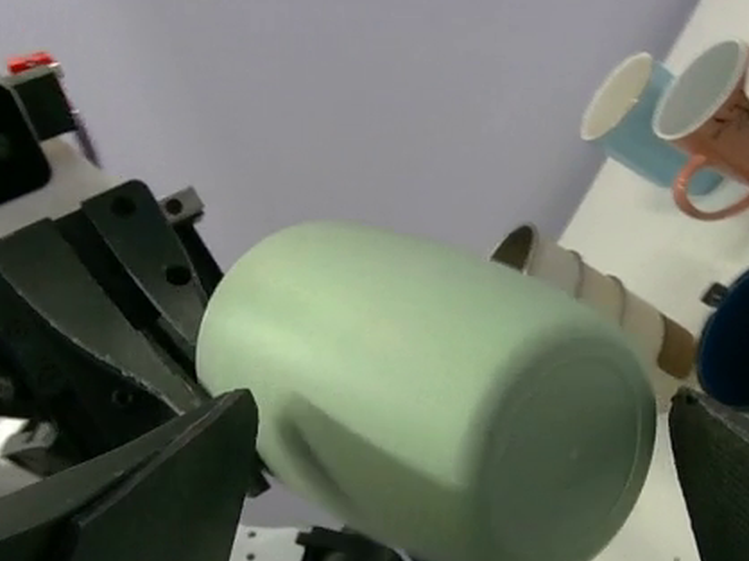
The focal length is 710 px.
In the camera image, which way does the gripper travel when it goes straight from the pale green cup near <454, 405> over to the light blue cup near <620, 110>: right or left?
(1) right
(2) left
(1) right
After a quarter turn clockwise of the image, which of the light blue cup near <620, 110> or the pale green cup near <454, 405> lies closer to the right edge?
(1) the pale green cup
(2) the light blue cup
(2) the light blue cup
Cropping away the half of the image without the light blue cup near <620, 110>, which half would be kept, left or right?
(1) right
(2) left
(1) right
